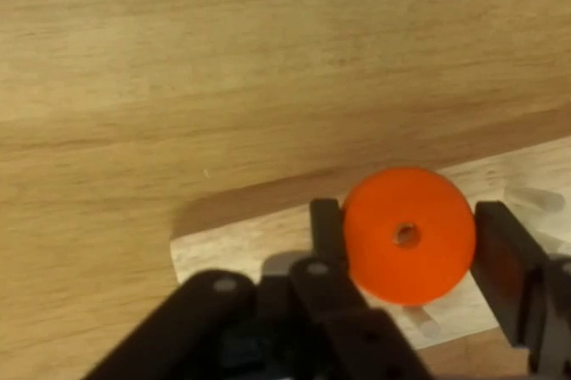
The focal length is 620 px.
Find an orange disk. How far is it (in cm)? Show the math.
Location: (410, 227)
Endpoints: (409, 167), (409, 305)
Size in the image = 305 - 167 = 138 px
True size: about 3.5 cm
Distance = focal length * true size / size in the image = 620 * 3.5 / 138 = 15.7 cm
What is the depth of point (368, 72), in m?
0.198
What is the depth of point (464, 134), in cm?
20.2
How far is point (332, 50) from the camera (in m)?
0.196
